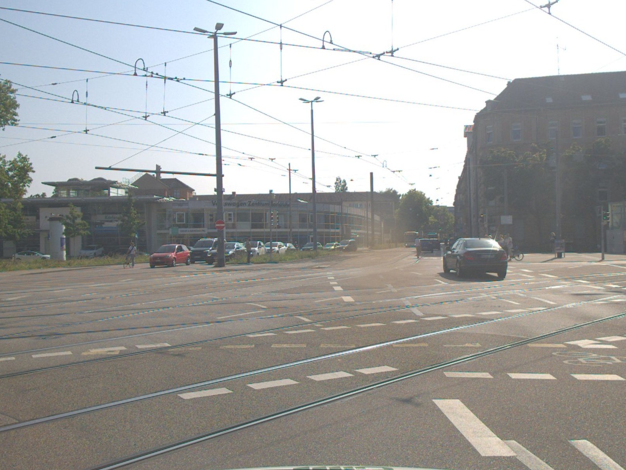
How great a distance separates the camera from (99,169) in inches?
1565

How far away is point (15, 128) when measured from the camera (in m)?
61.7

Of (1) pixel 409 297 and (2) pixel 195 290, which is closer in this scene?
(1) pixel 409 297

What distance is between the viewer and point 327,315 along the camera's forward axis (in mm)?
12602

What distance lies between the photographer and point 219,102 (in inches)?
1508

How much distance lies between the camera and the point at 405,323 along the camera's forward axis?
36.6 ft

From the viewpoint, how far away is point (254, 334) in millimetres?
10089

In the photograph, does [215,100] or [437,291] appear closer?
[437,291]

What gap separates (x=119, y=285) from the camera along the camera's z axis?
24.2m

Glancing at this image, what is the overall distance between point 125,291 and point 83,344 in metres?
11.5

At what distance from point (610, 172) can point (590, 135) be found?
23.2ft

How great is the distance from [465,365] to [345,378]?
1520mm

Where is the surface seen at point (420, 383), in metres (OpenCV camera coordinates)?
(1.11, 1.46, 6.53)

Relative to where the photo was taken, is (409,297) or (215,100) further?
(215,100)

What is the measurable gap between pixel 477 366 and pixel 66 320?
8669 mm

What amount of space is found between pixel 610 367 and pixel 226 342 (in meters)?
5.20

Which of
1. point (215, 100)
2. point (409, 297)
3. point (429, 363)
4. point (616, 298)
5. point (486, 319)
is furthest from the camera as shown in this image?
point (215, 100)

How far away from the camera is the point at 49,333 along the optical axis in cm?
1079

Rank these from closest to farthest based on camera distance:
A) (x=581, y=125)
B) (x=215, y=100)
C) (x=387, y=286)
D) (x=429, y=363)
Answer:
(x=429, y=363), (x=387, y=286), (x=215, y=100), (x=581, y=125)

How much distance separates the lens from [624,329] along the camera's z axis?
10053 millimetres

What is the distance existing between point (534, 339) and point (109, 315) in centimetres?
852

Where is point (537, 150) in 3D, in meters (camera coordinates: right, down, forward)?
(23.17, -8.25, 65.32)

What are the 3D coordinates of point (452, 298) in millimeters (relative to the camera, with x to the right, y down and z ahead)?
(3386, 1460, 15358)
